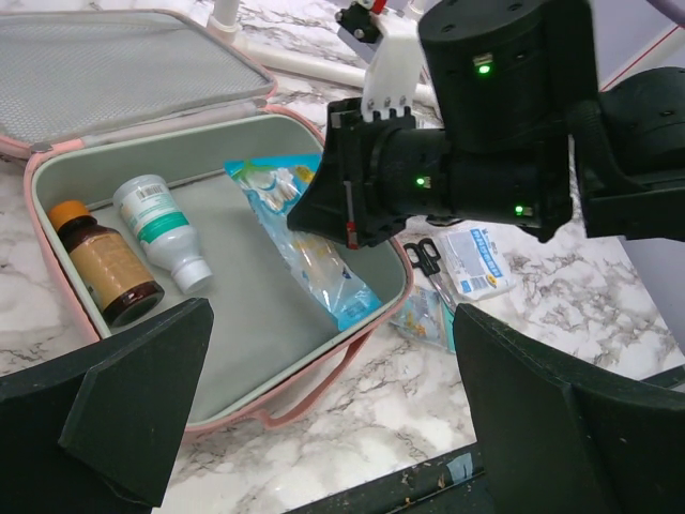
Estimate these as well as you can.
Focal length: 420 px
Input: Horizontal centring check: should the orange cap located at <72, 209> move left or right, with the camera held still?
[A] left
[B] right
Output: [B] right
Input: To put the orange cap located at <72, 209> where the blue packet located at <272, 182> is, should it go right or left in the photo?
[A] left
[B] right
Output: [B] right
Input: Compared to the white bottle located at <169, 241>, is the blue packet more to the left or to the right in this photo?
[A] right
[B] left
Output: [A] right
Input: How must the brown bottle located at <124, 291> translate in the camera frame (left/right, up/down, forward/back) to arrive where the orange cap located at <72, 209> is?
[A] right 5 cm, down 6 cm, forward 2 cm
[B] right 5 cm, up 6 cm, forward 2 cm
[C] left 5 cm, down 6 cm, forward 2 cm
[D] left 5 cm, up 6 cm, forward 2 cm
Output: [D] left 5 cm, up 6 cm, forward 2 cm
Input: In the robot's view, is the white bottle located at <169, 241> narrower than 2.5 cm?
[A] Yes
[B] No
Output: [B] No
